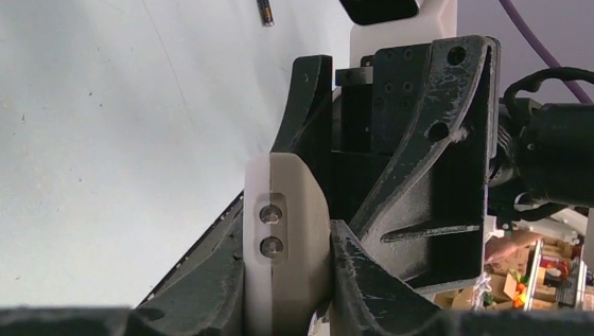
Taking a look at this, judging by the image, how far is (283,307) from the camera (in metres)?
0.102

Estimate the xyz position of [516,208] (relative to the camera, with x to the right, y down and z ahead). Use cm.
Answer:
(14.5, 2.7, 29.9)

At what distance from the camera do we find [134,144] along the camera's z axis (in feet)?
1.168

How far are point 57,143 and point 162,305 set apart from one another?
0.869ft

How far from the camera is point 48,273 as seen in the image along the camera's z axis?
0.310 meters

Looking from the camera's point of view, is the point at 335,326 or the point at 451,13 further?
the point at 451,13

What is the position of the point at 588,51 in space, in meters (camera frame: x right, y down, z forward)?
(0.422, -0.169, 0.652)

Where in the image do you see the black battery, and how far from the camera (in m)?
(265, 4), 0.462 m

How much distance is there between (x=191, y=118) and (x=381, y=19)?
0.221 metres

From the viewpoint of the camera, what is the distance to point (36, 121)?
291 millimetres

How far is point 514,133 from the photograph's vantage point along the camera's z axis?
260 mm

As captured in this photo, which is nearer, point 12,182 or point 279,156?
point 279,156

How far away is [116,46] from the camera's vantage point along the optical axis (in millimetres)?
332

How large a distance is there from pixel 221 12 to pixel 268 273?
1.192 feet

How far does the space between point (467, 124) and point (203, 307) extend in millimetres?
143

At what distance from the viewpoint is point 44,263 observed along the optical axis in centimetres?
30.6

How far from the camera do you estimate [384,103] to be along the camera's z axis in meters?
0.224

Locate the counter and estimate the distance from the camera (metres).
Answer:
[6, 125], 0.276 metres

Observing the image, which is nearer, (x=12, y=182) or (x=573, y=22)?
(x=12, y=182)
